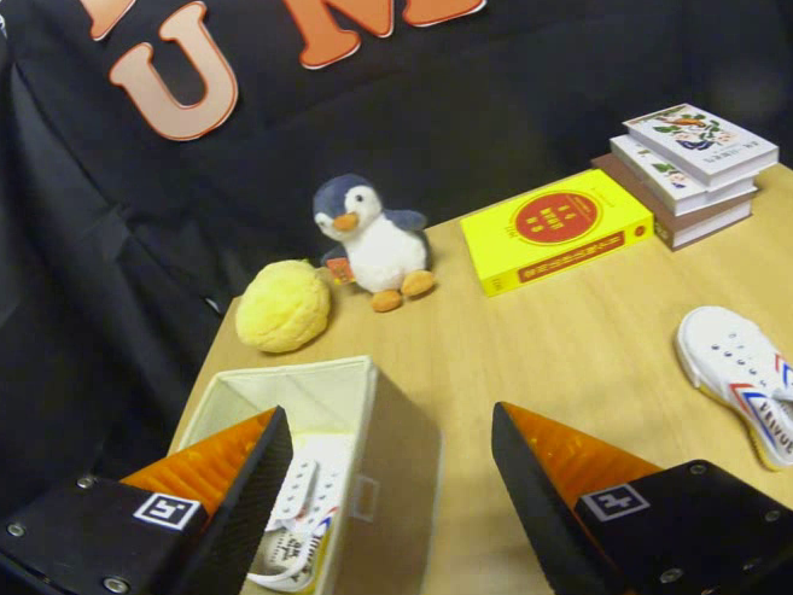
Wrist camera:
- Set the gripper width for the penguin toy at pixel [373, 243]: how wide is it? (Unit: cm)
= 12.9
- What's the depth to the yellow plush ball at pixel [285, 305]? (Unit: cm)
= 56.1
